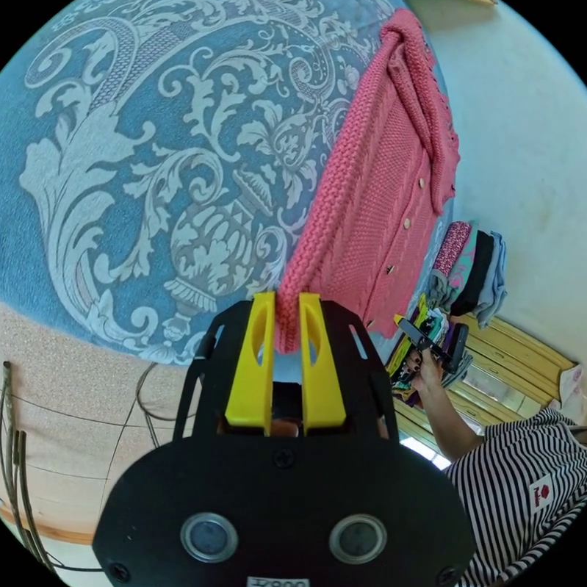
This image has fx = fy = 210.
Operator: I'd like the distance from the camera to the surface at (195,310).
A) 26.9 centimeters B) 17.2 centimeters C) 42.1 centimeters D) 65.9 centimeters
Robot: B)
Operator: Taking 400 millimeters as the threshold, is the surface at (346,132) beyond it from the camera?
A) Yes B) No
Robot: B)
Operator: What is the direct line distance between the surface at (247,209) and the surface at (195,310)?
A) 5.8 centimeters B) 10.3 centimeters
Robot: B)
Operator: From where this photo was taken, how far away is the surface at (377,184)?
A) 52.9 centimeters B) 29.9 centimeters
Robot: B)
